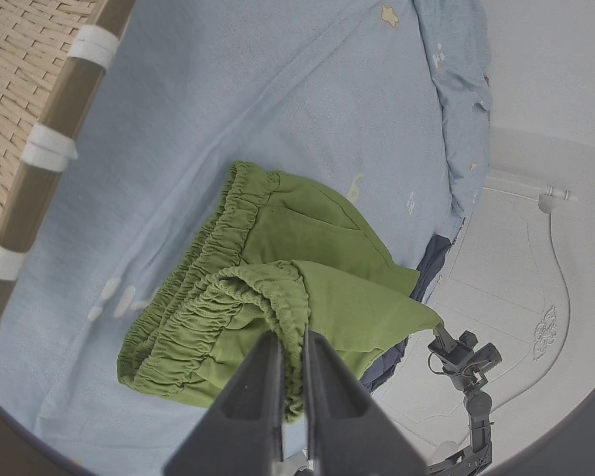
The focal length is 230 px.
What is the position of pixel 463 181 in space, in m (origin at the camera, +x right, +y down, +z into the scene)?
(0.495, -0.157, 0.568)

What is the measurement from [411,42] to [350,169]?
24.6 centimetres

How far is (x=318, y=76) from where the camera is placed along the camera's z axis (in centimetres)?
16.1

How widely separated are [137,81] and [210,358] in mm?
165

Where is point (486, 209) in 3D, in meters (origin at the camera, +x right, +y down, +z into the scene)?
(0.979, -0.127, 0.957)

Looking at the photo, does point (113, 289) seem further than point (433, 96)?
No

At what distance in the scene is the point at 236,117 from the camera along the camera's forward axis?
0.423ft

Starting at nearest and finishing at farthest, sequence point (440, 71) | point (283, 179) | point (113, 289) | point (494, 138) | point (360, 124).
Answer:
point (113, 289)
point (283, 179)
point (360, 124)
point (440, 71)
point (494, 138)

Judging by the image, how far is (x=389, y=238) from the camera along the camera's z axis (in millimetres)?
367

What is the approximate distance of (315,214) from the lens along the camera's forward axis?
19.1cm

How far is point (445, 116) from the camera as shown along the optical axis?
39.4cm

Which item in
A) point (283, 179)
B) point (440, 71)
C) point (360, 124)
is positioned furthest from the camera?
point (440, 71)

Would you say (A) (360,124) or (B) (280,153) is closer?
(B) (280,153)

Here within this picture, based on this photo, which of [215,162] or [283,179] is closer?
[215,162]

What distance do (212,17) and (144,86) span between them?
6.1 centimetres

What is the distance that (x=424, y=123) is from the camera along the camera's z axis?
340mm

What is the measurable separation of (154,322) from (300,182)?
144 millimetres

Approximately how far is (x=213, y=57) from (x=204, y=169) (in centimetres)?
7.0

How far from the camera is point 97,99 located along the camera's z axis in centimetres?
7.5

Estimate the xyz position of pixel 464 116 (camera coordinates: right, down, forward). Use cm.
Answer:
(38.6, -26.9, 40.1)

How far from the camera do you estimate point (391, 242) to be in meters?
0.378

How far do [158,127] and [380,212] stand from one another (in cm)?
28.7

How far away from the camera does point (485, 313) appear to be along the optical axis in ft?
2.547
